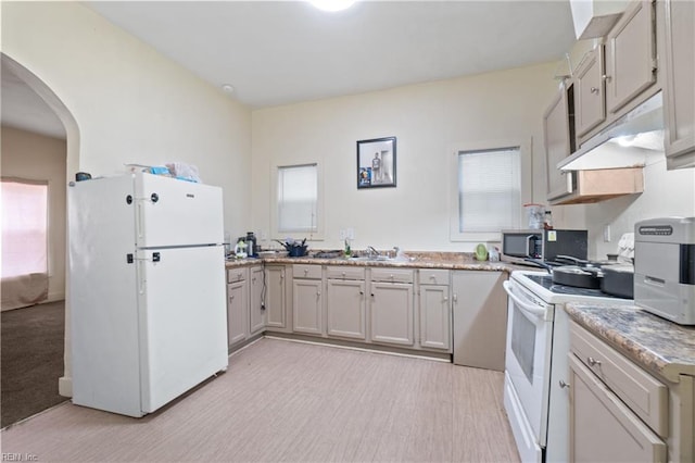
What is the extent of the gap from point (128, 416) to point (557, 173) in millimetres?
3533

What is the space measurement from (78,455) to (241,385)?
97 cm

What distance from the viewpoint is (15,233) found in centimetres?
454

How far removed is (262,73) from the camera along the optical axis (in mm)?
3209

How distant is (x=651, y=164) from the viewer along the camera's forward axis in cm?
171

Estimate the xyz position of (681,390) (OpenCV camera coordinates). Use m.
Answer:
(0.75, 0.36, 0.67)

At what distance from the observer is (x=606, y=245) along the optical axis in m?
2.13

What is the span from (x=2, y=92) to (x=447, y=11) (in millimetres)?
4830

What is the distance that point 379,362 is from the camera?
9.12ft

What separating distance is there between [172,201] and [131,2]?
152 centimetres

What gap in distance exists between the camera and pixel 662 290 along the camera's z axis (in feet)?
3.11

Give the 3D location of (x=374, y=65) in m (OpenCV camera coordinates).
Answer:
(0.27, -1.69, 3.06)

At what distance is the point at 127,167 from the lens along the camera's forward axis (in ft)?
7.83

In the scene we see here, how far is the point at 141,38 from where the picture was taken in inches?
103

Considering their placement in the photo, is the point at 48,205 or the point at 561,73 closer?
the point at 561,73

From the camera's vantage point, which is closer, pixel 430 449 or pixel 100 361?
pixel 430 449

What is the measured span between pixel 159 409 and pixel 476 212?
3299 mm

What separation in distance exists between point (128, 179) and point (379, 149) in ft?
8.31

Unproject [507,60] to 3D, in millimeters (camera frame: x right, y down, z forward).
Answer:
(1594, -1702, 2980)

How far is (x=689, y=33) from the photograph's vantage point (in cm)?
103

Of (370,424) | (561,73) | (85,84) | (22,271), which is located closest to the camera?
(370,424)

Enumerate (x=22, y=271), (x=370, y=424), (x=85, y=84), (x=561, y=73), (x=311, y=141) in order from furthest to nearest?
(x=22, y=271), (x=311, y=141), (x=561, y=73), (x=85, y=84), (x=370, y=424)

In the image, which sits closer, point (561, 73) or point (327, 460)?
point (327, 460)
